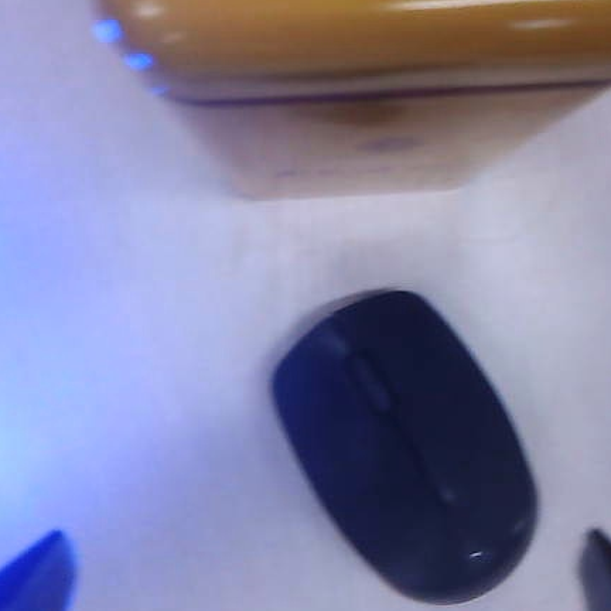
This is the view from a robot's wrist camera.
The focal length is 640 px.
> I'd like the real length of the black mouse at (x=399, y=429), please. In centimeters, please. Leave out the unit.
9.4
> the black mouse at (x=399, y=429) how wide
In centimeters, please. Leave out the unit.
6.1
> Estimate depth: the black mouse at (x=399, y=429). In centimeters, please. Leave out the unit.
18.7
